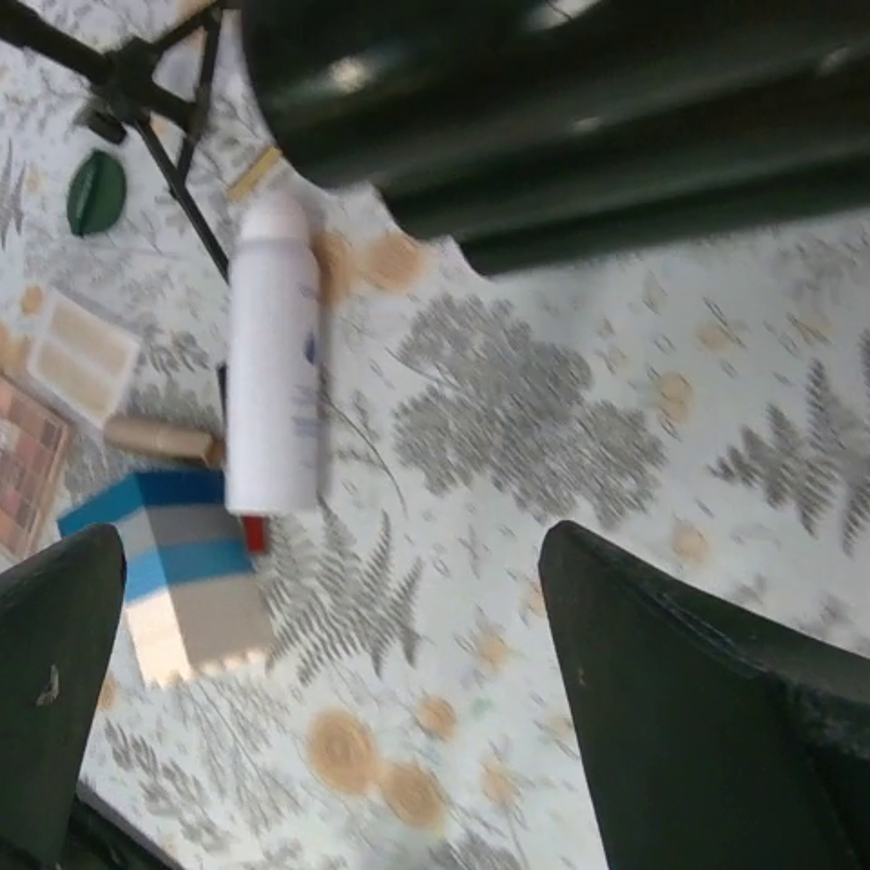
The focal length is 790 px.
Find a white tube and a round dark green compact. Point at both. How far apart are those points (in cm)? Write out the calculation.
White tube: at (272, 363), depth ≈ 36.4 cm
Round dark green compact: at (95, 191), depth ≈ 48.0 cm
Gap in the image plane ≈ 16.7 cm
Depth gap = 48.0 − 36.4 = 11.6 cm
Distance = √(gap in the image plane² + depth gap²) = √(16.7² + 11.6²) = 20.3 cm
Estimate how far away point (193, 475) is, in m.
0.41
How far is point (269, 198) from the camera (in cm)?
37.7
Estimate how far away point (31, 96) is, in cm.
53.3
